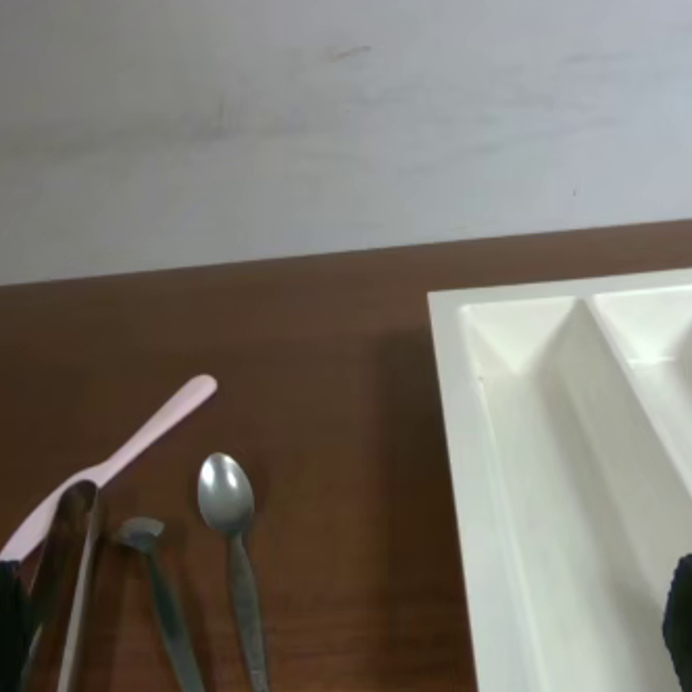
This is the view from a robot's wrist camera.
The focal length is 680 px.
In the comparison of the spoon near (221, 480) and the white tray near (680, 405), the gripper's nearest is the spoon.
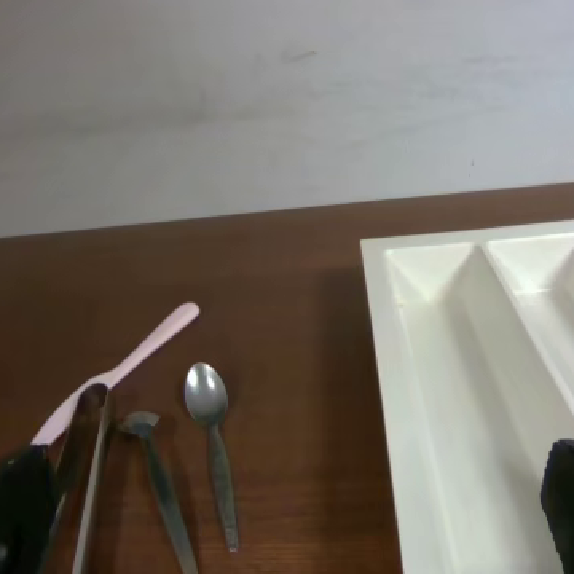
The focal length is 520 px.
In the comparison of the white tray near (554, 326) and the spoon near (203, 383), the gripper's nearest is the spoon.
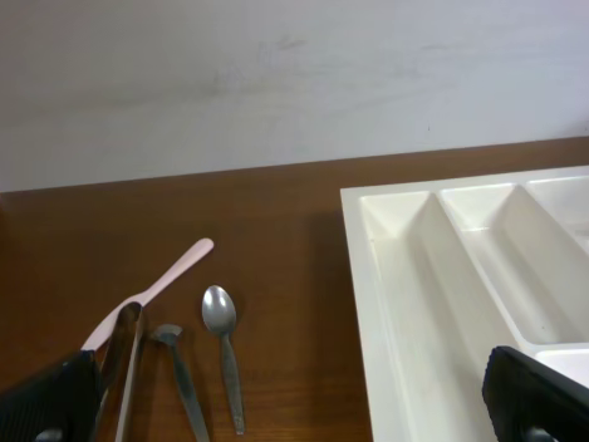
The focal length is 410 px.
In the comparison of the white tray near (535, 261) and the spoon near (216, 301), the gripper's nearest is the spoon.
